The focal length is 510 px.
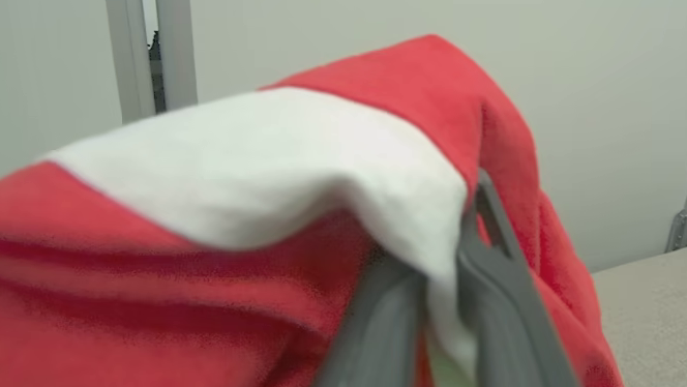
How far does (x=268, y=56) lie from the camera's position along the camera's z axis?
633 mm

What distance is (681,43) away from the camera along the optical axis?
2.730 ft

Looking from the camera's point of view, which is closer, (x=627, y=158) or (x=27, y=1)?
(x=27, y=1)

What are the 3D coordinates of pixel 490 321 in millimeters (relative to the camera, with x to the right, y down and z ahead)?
(20, 18, 69)

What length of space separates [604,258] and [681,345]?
63.9cm

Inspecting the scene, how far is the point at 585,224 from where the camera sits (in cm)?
98.0

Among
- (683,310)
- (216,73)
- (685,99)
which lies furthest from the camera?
(685,99)

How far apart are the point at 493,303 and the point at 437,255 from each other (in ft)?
0.04

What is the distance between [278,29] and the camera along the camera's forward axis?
0.62 m

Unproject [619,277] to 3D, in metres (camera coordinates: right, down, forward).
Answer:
(0.339, 0.108, 0.583)

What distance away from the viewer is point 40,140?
60.2 centimetres

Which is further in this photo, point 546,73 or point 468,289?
point 546,73

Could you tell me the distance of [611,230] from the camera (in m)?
1.02

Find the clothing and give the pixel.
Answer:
[154, 281]

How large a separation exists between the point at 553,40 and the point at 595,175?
1.062 feet

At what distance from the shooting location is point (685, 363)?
0.44 metres

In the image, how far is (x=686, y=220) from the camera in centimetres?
106.1

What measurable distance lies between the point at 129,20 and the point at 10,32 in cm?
10.6
